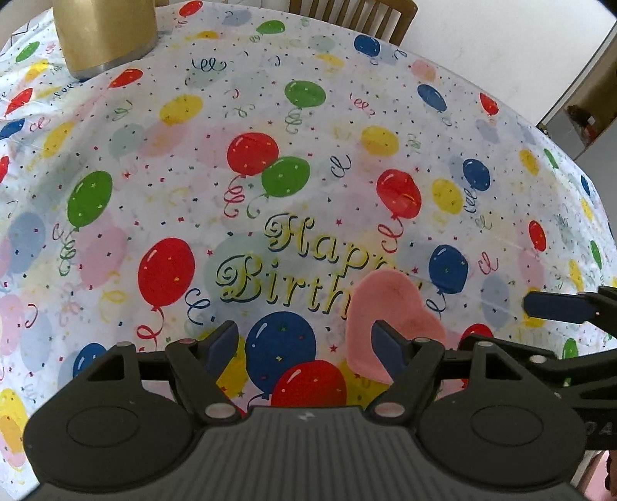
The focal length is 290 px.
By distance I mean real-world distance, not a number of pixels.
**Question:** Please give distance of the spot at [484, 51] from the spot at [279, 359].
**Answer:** 1.231 metres

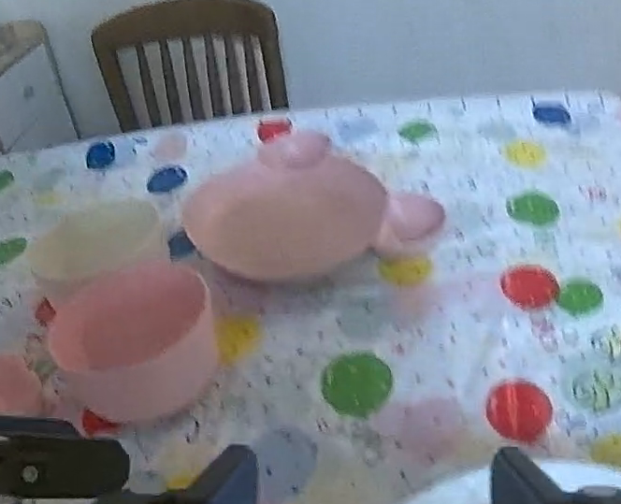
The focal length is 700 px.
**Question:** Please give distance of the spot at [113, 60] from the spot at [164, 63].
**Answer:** 0.113 metres

